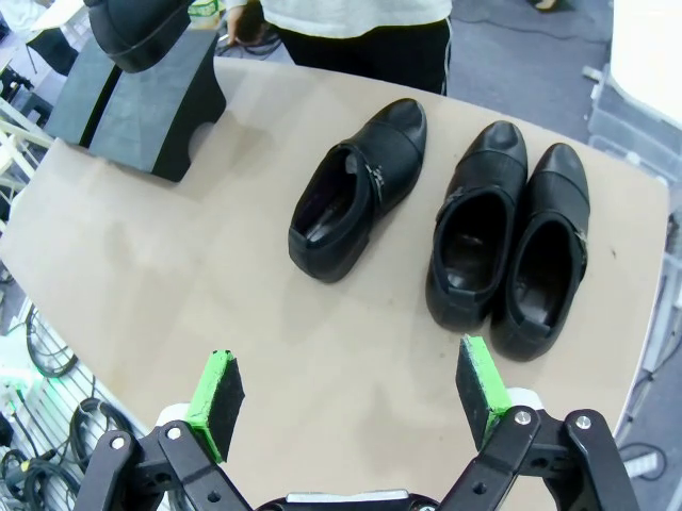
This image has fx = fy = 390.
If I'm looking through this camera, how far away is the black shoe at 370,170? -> That's 39.7 cm.
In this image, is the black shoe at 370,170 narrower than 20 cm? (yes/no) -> yes
